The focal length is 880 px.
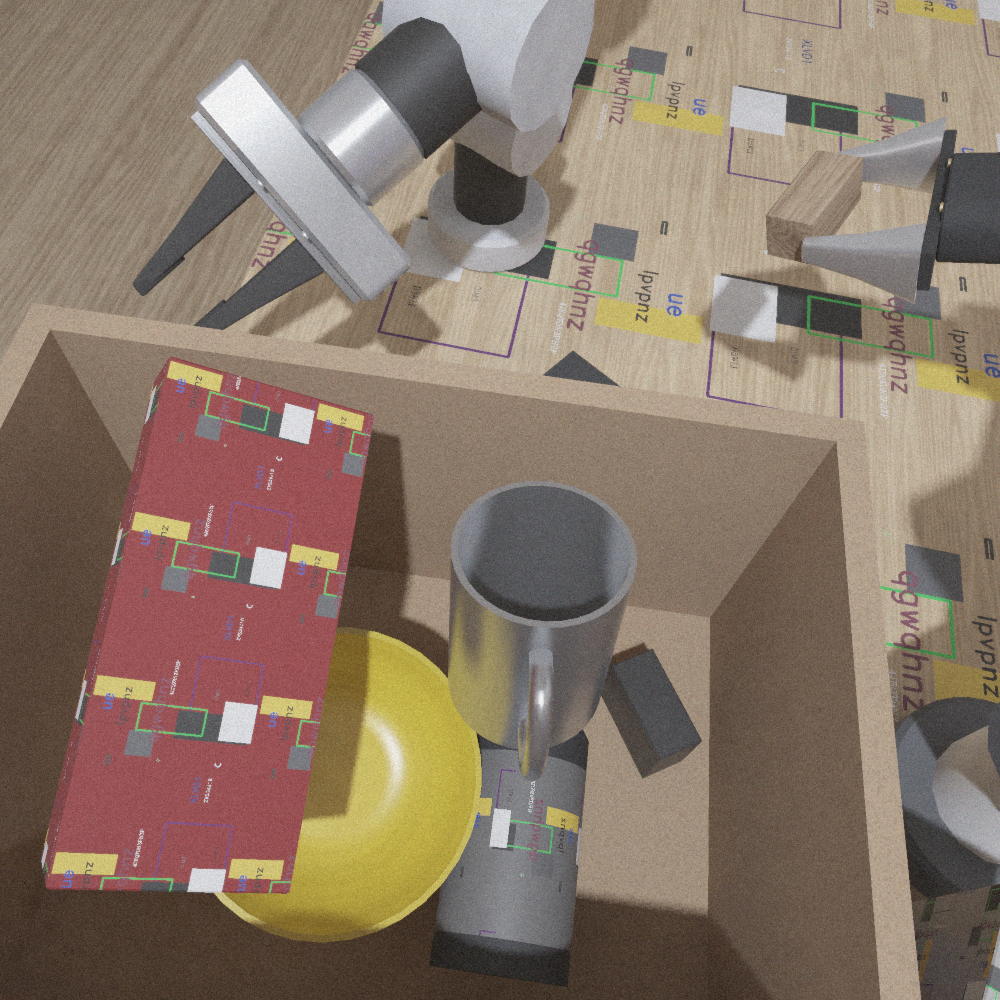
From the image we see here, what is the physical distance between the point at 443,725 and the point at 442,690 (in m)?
0.021

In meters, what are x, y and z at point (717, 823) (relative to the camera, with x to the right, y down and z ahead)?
(0.127, 0.189, 0.513)

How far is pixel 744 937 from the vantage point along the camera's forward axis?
440mm

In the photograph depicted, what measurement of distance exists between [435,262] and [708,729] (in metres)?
0.438

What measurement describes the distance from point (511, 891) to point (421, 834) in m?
0.058

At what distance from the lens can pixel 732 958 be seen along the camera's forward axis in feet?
1.486

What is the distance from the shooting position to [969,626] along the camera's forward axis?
612mm

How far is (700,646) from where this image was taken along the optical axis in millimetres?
588

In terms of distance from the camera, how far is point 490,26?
1.440 ft

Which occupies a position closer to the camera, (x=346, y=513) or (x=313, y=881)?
(x=346, y=513)

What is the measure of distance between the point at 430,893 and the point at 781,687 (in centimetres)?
19.8

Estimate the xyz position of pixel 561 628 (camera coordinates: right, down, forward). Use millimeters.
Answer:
(24, 51, 349)

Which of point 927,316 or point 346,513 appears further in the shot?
point 927,316

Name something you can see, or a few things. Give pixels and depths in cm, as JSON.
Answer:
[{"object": "mug", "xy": [539, 578], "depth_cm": 45.0}, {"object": "box", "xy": [211, 642], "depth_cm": 32.7}]

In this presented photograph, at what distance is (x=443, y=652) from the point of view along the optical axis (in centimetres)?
57.4

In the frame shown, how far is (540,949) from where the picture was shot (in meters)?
0.407

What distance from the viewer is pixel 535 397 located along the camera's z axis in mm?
412

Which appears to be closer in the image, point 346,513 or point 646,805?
point 346,513
